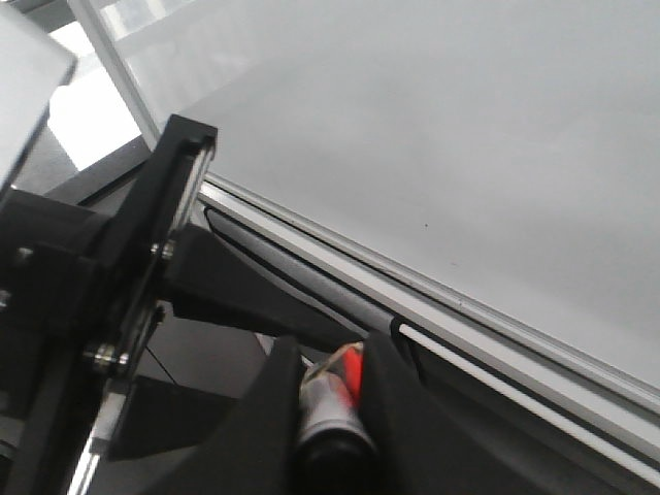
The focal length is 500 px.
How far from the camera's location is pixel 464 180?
314mm

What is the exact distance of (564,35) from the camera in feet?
0.704

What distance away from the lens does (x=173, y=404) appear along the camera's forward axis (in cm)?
15.6

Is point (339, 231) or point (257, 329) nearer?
point (257, 329)

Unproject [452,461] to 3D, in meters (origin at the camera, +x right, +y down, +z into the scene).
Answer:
(0.016, 0.030, 0.067)

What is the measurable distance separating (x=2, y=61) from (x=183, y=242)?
78mm

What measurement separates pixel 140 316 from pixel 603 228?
0.224 m

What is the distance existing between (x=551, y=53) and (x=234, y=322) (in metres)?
0.177

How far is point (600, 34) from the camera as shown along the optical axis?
204mm

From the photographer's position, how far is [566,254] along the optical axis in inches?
11.40

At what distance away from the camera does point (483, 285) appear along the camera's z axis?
0.367 meters

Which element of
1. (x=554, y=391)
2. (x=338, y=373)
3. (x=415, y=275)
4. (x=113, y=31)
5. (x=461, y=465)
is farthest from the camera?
(x=113, y=31)

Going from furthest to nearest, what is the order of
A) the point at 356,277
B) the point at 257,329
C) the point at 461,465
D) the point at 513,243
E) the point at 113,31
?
the point at 113,31, the point at 356,277, the point at 513,243, the point at 257,329, the point at 461,465

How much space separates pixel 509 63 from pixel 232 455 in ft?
0.746

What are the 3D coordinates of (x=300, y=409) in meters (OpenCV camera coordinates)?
(-0.006, 0.031, 0.091)

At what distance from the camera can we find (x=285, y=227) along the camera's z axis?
2.009 feet

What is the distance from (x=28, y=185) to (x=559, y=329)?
2.413 ft

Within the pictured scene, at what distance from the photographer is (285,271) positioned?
686 millimetres

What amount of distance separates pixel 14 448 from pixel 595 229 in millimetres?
263

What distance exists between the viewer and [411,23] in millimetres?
271

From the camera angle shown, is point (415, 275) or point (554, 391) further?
point (415, 275)

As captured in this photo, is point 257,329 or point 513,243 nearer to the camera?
point 257,329

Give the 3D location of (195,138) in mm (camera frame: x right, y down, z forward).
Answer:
(-52, -37, 189)
